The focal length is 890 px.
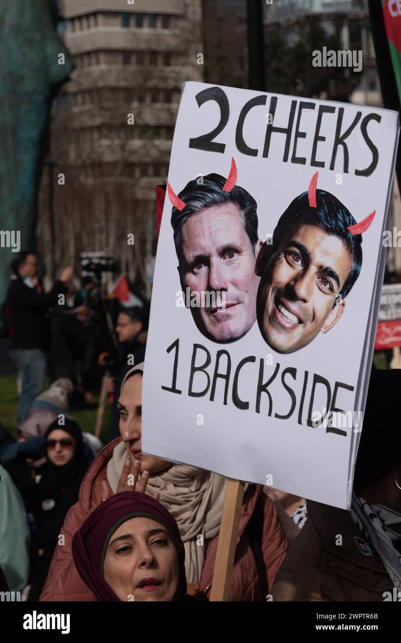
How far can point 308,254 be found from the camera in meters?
2.12

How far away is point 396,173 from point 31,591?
2.45 meters

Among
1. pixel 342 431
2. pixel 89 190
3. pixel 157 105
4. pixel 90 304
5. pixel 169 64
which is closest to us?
pixel 342 431

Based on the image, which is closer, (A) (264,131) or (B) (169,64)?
(A) (264,131)

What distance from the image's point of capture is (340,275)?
2047 mm

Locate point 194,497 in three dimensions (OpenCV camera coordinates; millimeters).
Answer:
(-19, 543, 2736)

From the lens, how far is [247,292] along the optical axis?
225 cm

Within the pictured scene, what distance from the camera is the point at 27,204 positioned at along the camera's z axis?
14578 mm

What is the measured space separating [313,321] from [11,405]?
9120 mm

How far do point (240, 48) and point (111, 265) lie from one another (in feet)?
61.1

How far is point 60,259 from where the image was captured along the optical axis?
4984 centimetres

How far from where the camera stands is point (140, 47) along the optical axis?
109 ft

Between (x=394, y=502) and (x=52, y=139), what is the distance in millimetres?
35382

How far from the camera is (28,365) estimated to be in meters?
8.57

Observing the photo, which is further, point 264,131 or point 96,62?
point 96,62

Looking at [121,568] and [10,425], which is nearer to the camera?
[121,568]

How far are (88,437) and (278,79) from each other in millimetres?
27884

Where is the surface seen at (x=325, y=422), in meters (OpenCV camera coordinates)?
(0.29, 0.23, 2.05)

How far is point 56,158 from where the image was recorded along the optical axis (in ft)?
110

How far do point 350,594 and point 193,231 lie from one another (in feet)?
3.28

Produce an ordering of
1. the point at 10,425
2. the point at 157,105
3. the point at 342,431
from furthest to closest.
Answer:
the point at 157,105
the point at 10,425
the point at 342,431

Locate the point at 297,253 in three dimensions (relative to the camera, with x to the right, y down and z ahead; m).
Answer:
(0.23, -0.16, 2.14)

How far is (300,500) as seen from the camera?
3.70m
